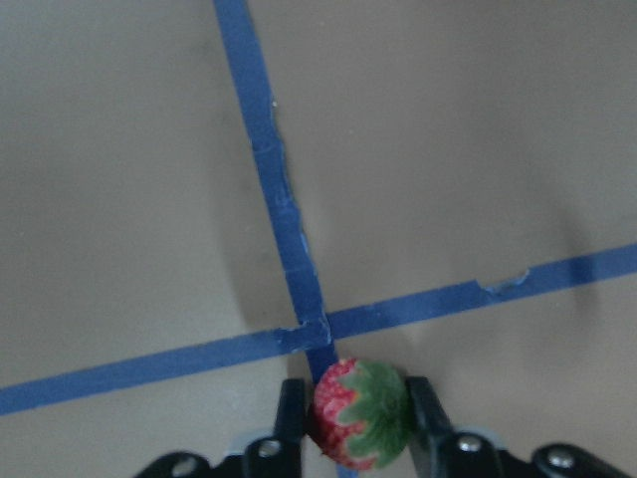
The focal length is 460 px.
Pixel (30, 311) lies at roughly 14.9 cm from the camera.
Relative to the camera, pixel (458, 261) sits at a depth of 14.6 cm.
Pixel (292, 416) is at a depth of 13.1 cm.
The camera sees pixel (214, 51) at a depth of 13.1 cm.
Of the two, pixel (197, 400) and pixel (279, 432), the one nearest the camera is pixel (279, 432).
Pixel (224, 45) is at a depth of 13.1 cm.
